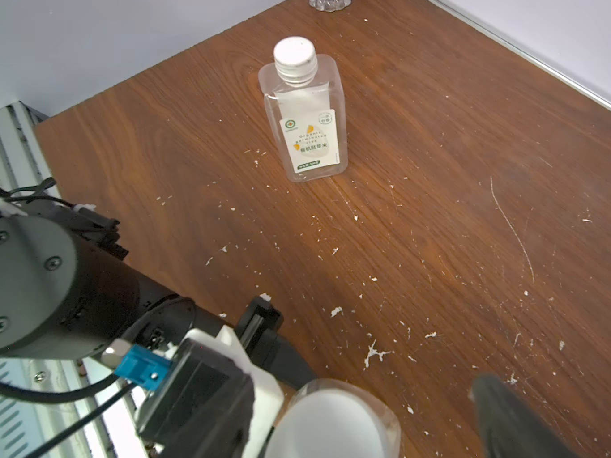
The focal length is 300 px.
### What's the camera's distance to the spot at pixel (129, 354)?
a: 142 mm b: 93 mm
a

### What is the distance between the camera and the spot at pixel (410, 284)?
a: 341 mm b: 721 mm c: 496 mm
a

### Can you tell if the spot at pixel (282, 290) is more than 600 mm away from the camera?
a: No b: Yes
a

